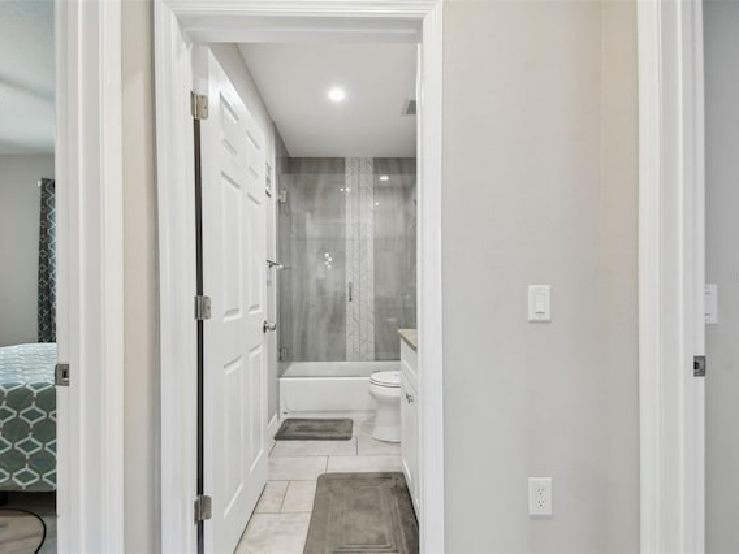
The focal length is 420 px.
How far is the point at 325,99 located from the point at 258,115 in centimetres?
48

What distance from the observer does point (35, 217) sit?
4201mm

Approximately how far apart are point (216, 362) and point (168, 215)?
1.82ft

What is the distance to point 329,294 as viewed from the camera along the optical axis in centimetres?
438

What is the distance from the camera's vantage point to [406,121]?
3346 millimetres

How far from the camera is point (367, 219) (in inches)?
175

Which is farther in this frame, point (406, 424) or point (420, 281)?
point (406, 424)

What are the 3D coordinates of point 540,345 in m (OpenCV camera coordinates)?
(0.54, 0.22, 1.36)

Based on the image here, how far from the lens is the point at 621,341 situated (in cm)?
128

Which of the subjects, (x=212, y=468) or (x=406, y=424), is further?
(x=406, y=424)

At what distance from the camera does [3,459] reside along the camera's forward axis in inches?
79.5

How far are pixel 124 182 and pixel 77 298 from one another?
1.19 ft

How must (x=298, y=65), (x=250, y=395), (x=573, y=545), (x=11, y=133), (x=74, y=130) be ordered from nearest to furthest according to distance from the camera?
(x=74, y=130)
(x=573, y=545)
(x=250, y=395)
(x=298, y=65)
(x=11, y=133)

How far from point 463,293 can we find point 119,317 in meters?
1.03

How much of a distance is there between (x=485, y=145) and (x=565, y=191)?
0.96ft

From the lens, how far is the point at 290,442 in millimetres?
3057

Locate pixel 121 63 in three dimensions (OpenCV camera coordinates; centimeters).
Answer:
(-73, -63, 123)

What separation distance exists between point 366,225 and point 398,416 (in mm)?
2104

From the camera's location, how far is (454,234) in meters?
1.35

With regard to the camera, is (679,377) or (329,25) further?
(329,25)

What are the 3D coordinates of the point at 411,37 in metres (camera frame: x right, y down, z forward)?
(0.14, -0.79, 1.41)

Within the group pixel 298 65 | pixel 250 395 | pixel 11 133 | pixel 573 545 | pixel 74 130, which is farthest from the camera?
pixel 11 133

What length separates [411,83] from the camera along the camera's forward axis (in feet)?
8.83
